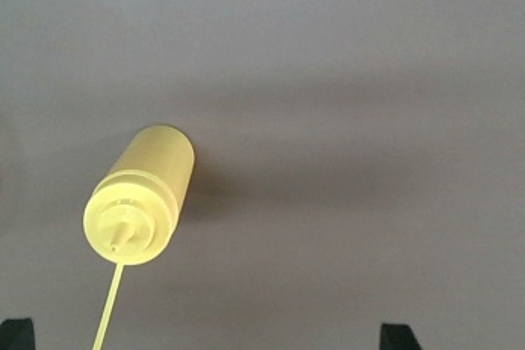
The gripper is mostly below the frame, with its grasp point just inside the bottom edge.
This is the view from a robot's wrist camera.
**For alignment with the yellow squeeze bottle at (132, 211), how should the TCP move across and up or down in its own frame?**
left 6.7 centimeters and down 2.6 centimeters

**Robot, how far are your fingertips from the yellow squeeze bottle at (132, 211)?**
roughly 23.7 centimeters

